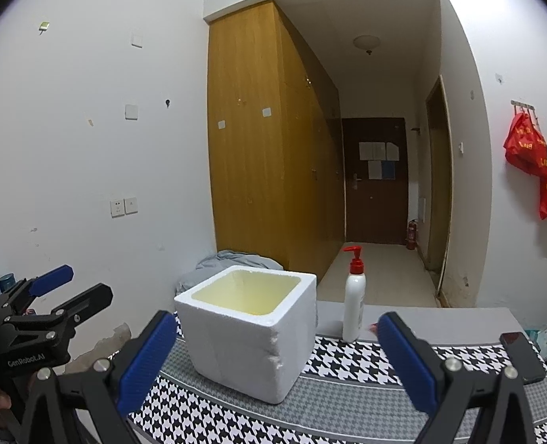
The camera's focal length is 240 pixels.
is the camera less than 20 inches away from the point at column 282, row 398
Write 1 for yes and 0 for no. 1
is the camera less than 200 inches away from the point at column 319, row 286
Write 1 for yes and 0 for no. 1
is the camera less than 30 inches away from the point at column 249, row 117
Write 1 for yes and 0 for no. 0
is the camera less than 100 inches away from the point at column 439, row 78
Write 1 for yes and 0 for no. 1
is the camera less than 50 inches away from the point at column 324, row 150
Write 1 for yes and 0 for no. 0
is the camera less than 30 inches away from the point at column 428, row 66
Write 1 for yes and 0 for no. 0
